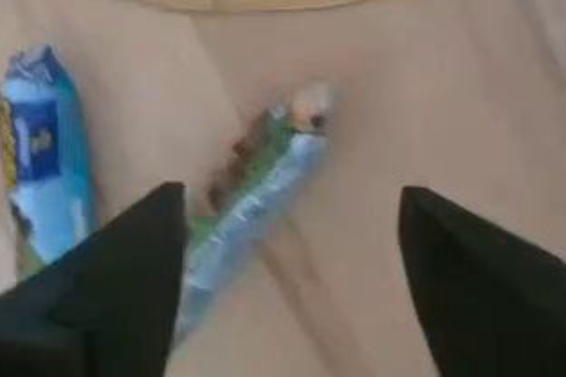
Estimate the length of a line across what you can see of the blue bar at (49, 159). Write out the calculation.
Real size ≈ 3.2 cm
Opposite edges: (5, 165), (89, 154)
Size in pixels = √((89 − 5)² + (165 − 154)²) = 85 px
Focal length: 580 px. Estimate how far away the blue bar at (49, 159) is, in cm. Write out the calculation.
Depth = focal length × real size ÷ size in pixels = 580 × 3.2 ÷ 85 = 21.8 cm
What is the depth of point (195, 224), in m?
0.220
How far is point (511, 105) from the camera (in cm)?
21.2
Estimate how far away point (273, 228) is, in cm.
23.4
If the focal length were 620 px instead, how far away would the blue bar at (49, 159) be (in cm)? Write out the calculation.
Depth = focal length × real size ÷ size in pixels = 620 × 3.2 ÷ 85 = 23.3 cm
